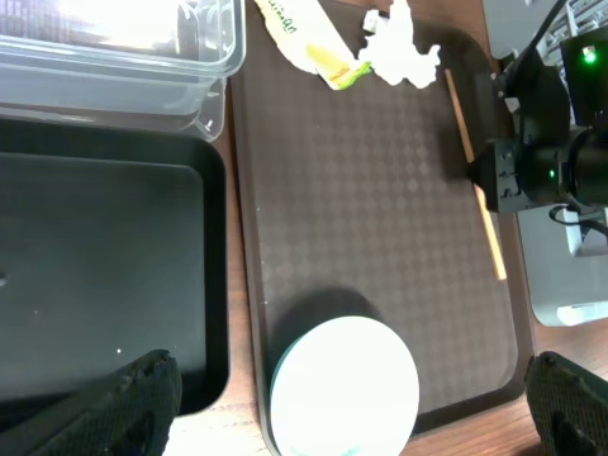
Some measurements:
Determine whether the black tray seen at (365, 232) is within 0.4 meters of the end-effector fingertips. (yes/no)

Yes.

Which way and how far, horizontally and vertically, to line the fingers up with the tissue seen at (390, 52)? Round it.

0.04 meters to the right; 0.05 meters up.

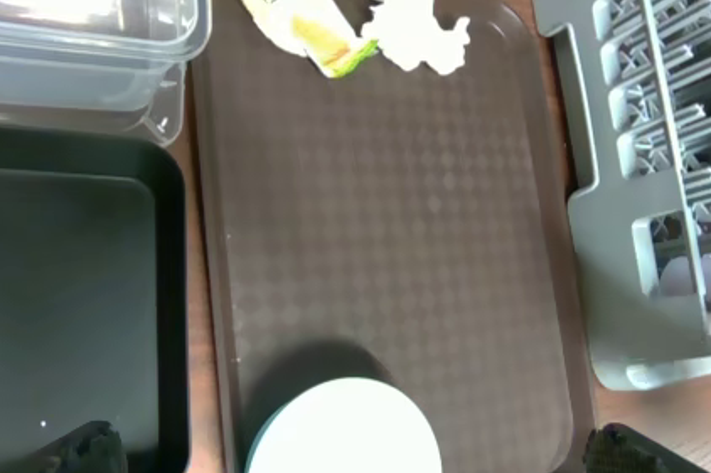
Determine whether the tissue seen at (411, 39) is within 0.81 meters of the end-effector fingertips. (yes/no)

Yes.

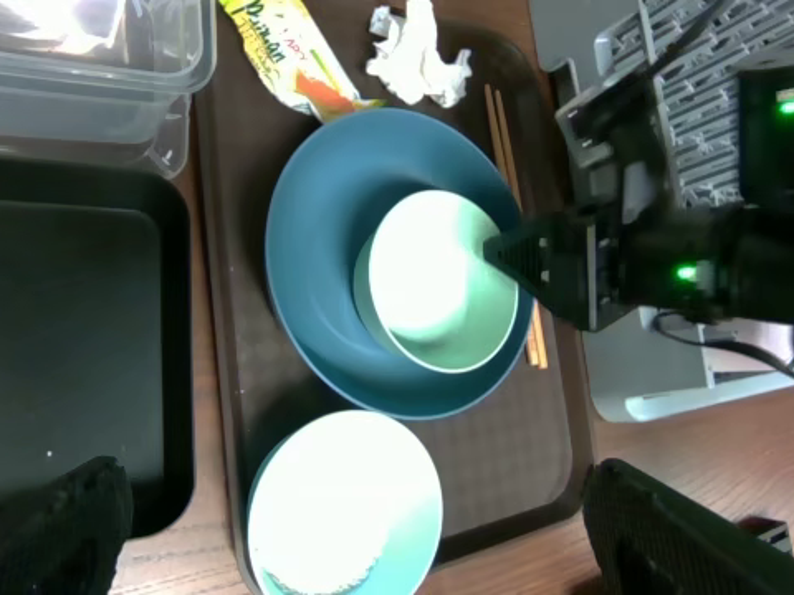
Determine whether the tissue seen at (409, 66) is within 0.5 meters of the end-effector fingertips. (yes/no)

Yes.

